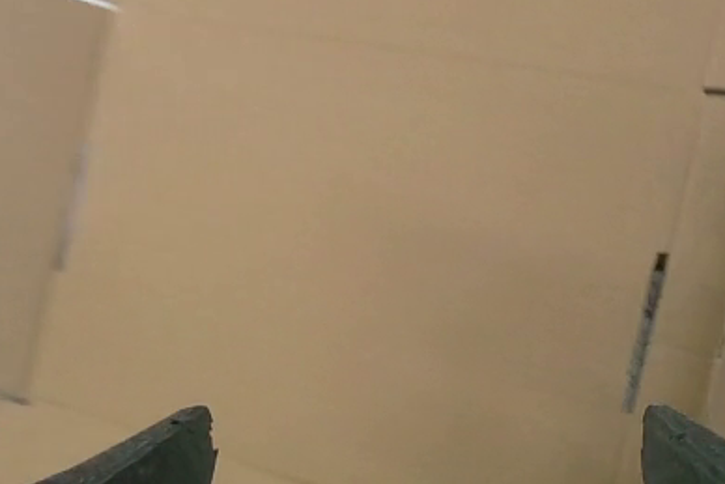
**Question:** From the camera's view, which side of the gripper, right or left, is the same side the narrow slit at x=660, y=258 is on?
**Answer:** Right

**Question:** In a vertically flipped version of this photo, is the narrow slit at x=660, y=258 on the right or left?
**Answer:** Right

